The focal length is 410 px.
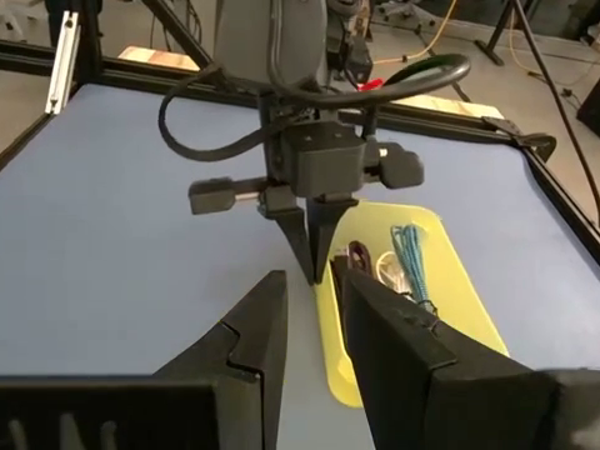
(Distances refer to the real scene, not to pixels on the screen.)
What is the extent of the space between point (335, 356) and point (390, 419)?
0.25 meters

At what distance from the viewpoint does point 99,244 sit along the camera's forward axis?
0.38 metres

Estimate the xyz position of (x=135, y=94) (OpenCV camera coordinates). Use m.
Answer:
(-0.251, -0.199, 0.606)

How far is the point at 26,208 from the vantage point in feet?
1.31

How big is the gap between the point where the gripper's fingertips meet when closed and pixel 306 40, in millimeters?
147

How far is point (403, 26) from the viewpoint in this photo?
376.1cm

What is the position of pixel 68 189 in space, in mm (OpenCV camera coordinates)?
(-252, -39, 430)

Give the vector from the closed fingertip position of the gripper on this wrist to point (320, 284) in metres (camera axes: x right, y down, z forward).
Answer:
(0.010, 0.032, 0.229)

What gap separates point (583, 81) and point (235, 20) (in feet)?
13.90

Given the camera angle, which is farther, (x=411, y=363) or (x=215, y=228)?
(x=215, y=228)

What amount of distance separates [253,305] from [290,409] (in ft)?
0.81

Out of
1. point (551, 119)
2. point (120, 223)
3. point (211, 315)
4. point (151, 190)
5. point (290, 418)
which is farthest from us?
point (551, 119)

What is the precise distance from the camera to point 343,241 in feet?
1.34

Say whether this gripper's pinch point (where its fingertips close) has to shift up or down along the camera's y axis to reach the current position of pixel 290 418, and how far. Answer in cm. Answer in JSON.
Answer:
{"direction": "down", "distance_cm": 12.2}

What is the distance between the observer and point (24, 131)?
48.8cm

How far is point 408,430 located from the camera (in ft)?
0.23

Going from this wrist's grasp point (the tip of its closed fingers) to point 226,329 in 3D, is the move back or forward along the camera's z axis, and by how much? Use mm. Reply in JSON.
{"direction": "back", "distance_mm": 38}

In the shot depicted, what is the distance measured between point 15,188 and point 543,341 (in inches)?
21.69

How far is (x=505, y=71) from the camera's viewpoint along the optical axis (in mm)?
3485

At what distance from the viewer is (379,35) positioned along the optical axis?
11.625ft

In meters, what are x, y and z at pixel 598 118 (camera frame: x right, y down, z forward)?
(2.032, -0.729, 2.818)

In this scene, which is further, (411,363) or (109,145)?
(109,145)

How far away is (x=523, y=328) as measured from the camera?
39.7 cm

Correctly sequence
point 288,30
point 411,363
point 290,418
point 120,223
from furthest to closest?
point 120,223 > point 290,418 > point 288,30 > point 411,363

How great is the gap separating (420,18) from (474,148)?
11.830ft

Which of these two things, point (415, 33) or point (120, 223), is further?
point (415, 33)

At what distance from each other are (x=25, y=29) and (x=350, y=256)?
3.03m
